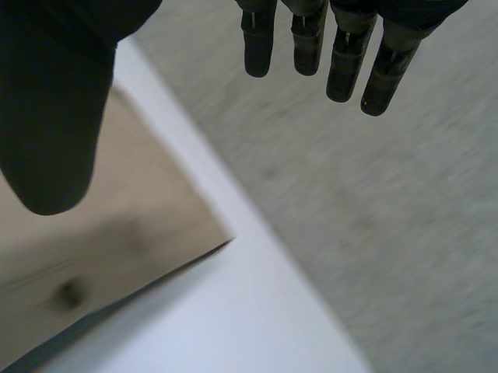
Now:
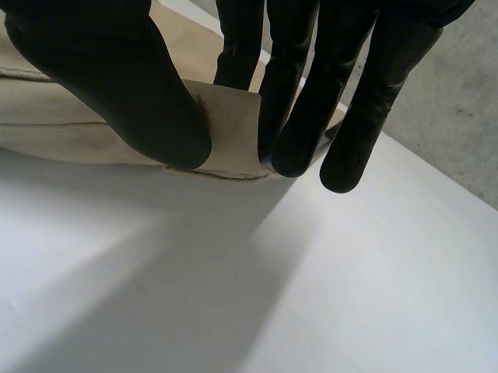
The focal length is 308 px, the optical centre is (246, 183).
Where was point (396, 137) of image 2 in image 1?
[286, 250]
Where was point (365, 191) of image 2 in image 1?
[217, 330]
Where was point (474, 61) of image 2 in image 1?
[365, 205]
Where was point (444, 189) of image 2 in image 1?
[311, 323]
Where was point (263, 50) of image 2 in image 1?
[187, 120]
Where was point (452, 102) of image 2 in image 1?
[340, 235]
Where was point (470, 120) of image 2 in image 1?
[351, 257]
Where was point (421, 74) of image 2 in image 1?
[321, 200]
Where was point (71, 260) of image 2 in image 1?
out of view
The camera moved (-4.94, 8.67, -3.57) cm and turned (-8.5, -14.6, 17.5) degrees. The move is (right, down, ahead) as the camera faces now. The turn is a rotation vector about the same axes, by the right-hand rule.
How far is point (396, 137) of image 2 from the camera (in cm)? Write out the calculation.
Same point in image 1: (286, 250)
Lens distortion: small
Corrected for the turn = (286, 250) rotated by (8.5, 14.6, -17.5) degrees = (381, 179)
Disparity in y = 179 - 137 = 42 px
Pixels from centre = 179 - 183 = -4 px
Depth = (focal length * move down - pixels from centre * move ahead) / disparity = (308 * 8.67 - (-4) * (-3.57)) / 42 = (2670.36 - 14.28) / 42 = 2656.08 / 42 = 63.2 cm
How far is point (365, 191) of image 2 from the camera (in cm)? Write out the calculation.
Same point in image 1: (217, 330)
Lens distortion: small
Corrected for the turn = (217, 330) rotated by (8.5, 14.6, -17.5) degrees = (332, 271)
Disparity in y = 271 - 191 = 80 px
Pixels from centre = 271 - 183 = 88 px
Depth = (focal length * move down - pixels from centre * move ahead) / disparity = (308 * 8.67 - 88 * (-3.57)) / 80 = (2670.36 - (-314.16)) / 80 = 2984.52 / 80 = 37.3 cm
